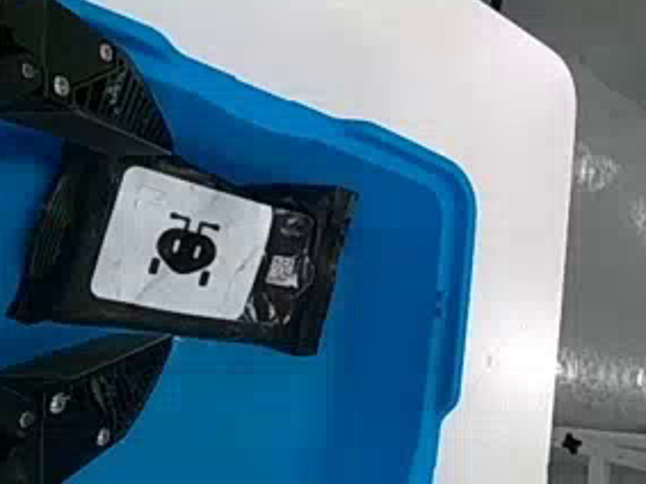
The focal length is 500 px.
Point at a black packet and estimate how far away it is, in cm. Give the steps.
Location: (176, 252)
Endpoints: (36, 232), (337, 267)
Span in pixels = √((337 - 36)² + (267 - 232)²) = 303 px
Physical span ≈ 13.7 cm
Depth = focal length · physical span / span in pixels = 500 · 13.7 / 303 = 22.6 cm
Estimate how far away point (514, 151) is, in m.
0.390
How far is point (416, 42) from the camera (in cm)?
34.6
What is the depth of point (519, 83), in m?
0.401
